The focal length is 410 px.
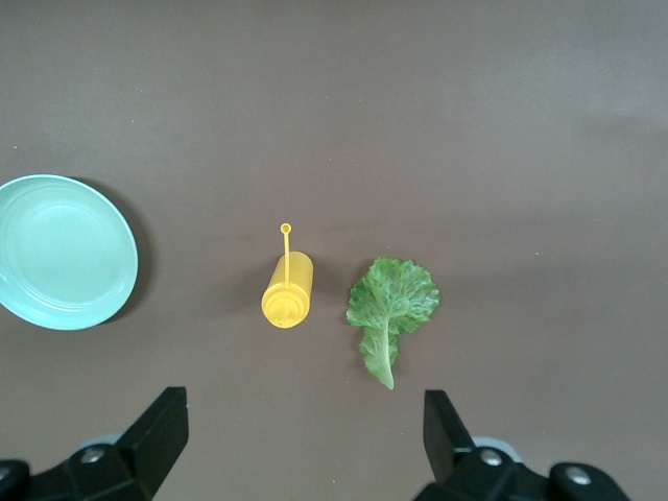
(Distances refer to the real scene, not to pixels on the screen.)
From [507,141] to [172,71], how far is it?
1.371 feet

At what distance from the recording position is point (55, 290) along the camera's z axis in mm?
528

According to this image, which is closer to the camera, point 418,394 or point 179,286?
point 179,286

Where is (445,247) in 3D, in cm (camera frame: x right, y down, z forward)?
(14.3, -0.6, 53.4)

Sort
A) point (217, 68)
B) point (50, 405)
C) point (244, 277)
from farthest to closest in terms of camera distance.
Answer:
point (50, 405) > point (244, 277) > point (217, 68)

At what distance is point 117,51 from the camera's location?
0.471m

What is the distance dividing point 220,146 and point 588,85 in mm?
459

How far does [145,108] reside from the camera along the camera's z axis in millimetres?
486

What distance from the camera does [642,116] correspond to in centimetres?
50.3

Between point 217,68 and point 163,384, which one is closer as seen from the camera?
point 217,68

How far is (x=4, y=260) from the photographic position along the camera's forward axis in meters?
0.513

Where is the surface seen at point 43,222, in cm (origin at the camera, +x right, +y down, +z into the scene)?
(-37.2, -3.7, 50.7)

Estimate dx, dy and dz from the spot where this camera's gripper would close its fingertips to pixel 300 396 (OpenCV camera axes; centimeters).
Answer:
(-4.2, 14.7, 41.5)

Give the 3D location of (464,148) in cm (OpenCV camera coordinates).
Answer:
(16.1, -13.0, 50.6)

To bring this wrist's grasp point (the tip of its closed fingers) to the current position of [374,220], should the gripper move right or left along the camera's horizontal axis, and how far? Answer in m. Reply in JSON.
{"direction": "right", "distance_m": 0.059}

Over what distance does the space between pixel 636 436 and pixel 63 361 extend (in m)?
0.849

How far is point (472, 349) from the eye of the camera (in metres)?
0.570

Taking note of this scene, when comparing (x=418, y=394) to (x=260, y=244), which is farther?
(x=418, y=394)

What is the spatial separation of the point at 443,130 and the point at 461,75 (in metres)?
0.068

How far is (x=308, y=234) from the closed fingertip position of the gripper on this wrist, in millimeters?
372

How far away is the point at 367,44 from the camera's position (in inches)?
18.73

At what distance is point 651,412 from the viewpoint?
601mm

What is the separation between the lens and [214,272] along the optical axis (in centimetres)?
53.4

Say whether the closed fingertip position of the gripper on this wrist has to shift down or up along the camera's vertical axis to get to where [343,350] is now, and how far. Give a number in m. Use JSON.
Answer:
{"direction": "down", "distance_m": 0.077}

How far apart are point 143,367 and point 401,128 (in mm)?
475

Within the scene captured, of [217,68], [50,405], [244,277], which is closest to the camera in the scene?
[217,68]

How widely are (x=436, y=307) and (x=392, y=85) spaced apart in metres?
0.293
